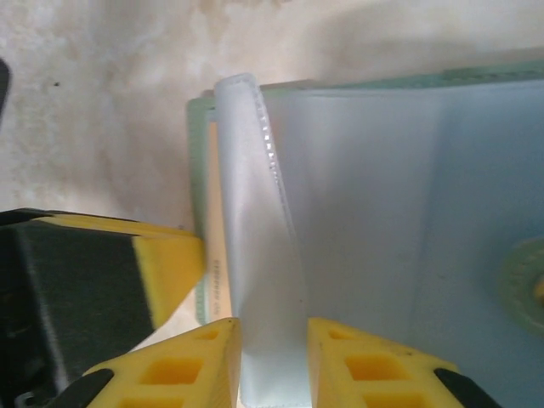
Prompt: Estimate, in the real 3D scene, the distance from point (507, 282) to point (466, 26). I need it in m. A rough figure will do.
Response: 0.06 m

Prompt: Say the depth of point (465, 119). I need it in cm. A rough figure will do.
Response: 8 cm or so.

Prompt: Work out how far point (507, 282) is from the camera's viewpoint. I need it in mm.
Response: 79 mm or so.

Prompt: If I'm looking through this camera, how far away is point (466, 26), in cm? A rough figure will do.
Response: 8 cm.

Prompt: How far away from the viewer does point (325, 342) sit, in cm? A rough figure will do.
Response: Roughly 7 cm from the viewpoint.

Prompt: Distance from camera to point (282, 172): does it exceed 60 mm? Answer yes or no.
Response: yes

